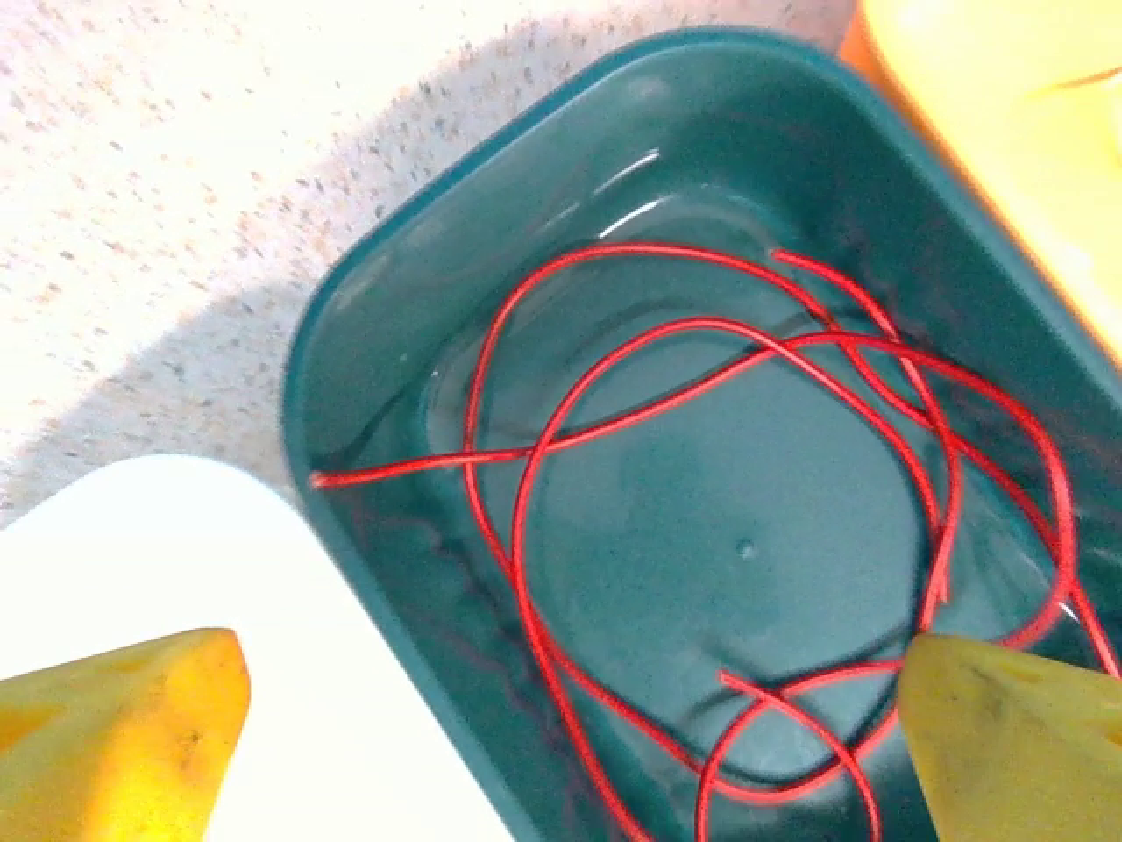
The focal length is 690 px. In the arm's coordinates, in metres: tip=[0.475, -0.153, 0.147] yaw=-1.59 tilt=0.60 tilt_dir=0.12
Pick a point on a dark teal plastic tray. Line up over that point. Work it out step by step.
Dark teal plastic tray: at (376, 334)
Going straight down, the gripper lands at: (611, 578)
Gap right in the picture ~ -0.060 m
Gap up in the picture ~ 0.069 m
Picture right, in the arm's axes = (cos(yaw), sin(yaw)) = (cos(-1.59), sin(-1.59)) = (-0.019, -1.000)
Picture up, in the arm's axes = (-sin(yaw), cos(yaw)) = (1.000, -0.019)
Move = gap right * picture right + gap up * picture up = -0.060 * (-0.019, -1.000) + 0.069 * (1.000, -0.019) = (0.070, 0.059) m
Goal = tip + move = (0.475, -0.153) + (0.070, 0.059) = (0.545, -0.094) m
Length of the move = sqrt(0.070**2 + 0.059**2) = 0.092 m
Lined up already (within 0.02 m)? 0.092 >= 0.02, so no
